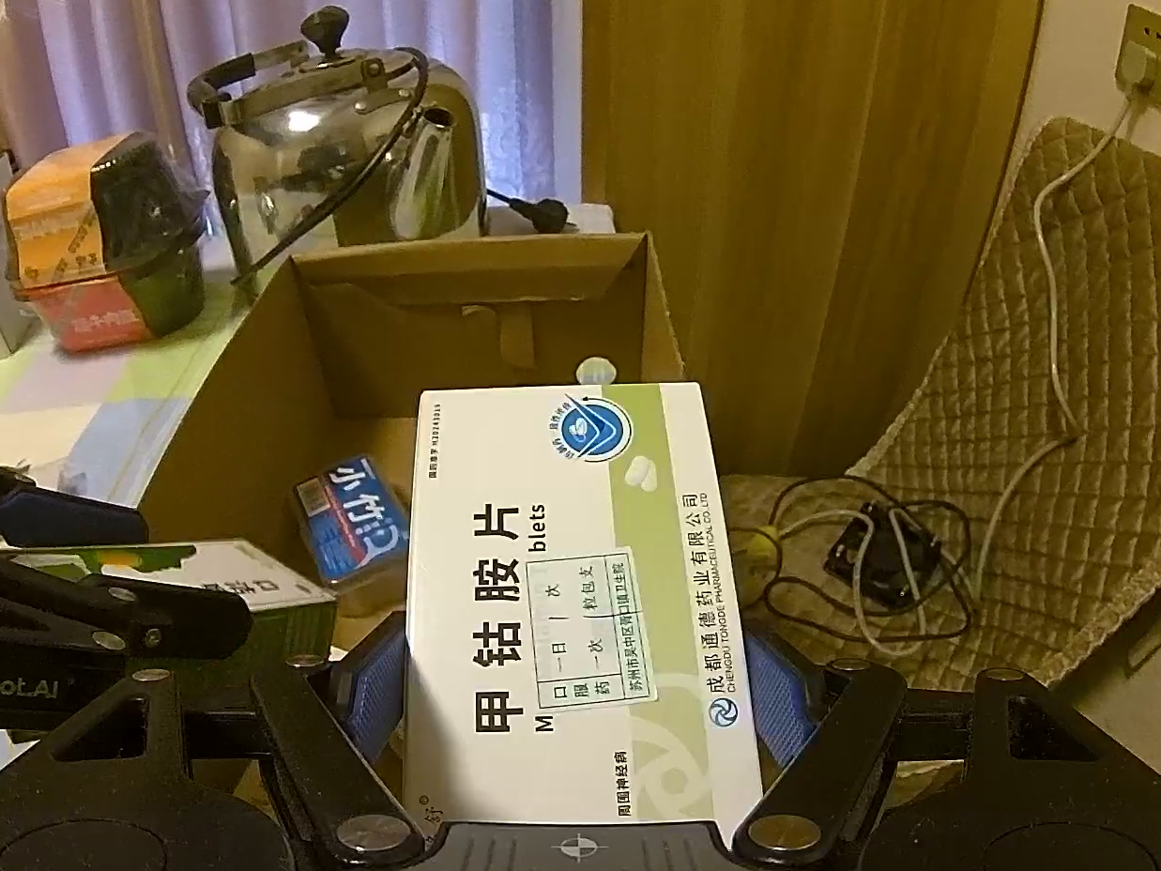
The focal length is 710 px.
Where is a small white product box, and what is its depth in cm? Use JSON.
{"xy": [576, 682], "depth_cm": 12.2}
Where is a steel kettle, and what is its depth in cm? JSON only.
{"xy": [336, 145], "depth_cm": 42.2}
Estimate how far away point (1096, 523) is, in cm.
47.4
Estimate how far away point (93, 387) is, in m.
0.494
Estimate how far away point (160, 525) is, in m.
0.240
